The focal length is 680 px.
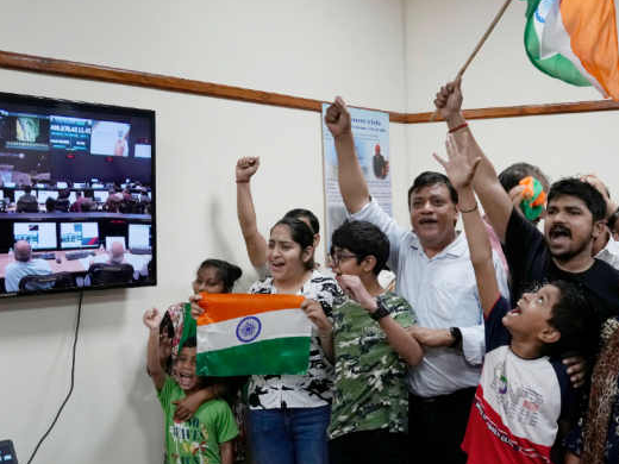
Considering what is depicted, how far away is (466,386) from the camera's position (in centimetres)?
251

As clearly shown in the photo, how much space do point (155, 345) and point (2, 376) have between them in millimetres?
619

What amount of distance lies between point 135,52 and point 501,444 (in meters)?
2.36

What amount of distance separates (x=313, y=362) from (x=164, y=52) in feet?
5.44

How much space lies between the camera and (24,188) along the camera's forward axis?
2.68 m

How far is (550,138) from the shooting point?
448 centimetres

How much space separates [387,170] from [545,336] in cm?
265

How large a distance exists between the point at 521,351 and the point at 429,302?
0.59m

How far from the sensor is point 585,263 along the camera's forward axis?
2317 millimetres

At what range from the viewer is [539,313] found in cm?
207

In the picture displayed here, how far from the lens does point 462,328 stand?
2.49m

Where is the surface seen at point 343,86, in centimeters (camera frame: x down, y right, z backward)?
(-92, 22, -429)

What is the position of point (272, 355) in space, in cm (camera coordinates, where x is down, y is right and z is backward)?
(51, -15, -284)

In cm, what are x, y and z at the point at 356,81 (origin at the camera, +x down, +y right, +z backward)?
(-97, 31, -438)

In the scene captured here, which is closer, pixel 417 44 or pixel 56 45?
pixel 56 45

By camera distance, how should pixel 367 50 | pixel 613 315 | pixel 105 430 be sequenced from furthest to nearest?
pixel 367 50
pixel 105 430
pixel 613 315

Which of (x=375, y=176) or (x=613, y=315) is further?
(x=375, y=176)

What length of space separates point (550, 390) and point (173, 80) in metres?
2.28

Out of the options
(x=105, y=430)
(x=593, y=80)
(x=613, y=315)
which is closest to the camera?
(x=613, y=315)

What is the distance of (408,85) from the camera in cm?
483

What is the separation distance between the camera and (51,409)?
9.62 ft

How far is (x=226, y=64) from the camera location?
3618mm

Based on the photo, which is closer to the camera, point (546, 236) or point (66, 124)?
point (546, 236)
